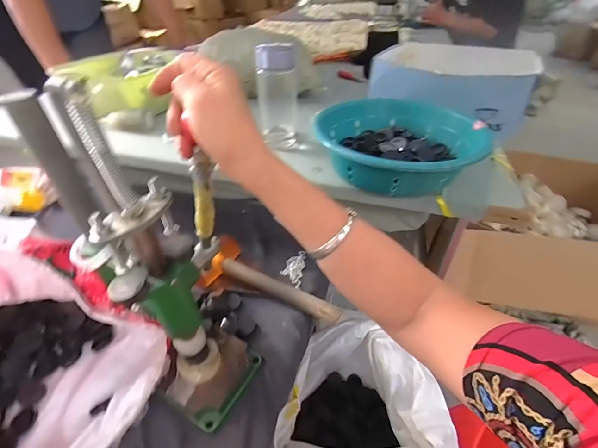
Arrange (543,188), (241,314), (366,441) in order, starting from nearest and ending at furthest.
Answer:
1. (241,314)
2. (366,441)
3. (543,188)

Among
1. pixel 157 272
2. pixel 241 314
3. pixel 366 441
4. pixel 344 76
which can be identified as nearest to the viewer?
pixel 157 272

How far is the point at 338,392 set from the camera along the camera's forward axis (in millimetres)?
705

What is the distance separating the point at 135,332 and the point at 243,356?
6.74 inches

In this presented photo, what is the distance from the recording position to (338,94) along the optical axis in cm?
105.3

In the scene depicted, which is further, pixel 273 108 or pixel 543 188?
pixel 543 188

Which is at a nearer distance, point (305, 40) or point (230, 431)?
point (230, 431)

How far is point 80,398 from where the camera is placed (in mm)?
428

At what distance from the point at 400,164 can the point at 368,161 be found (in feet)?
0.132

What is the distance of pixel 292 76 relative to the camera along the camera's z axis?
0.545 meters

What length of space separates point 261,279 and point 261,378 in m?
0.165

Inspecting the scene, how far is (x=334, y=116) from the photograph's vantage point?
545 millimetres

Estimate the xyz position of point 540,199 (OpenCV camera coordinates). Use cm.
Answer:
(95.8, -9.8, 121.3)

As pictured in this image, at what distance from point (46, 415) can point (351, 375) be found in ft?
1.888

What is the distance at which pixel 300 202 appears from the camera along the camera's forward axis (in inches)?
10.83

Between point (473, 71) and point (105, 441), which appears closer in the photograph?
point (105, 441)

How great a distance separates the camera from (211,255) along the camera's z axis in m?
0.397

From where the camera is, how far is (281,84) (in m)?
0.549

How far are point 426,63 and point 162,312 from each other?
848 mm

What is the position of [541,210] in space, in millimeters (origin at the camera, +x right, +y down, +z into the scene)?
(904, -49, 1142)

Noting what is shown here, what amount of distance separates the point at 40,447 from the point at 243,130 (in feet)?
1.566

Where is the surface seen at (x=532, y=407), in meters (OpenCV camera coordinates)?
(0.158, 0.124, 0.207)

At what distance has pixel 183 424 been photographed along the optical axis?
40.3cm
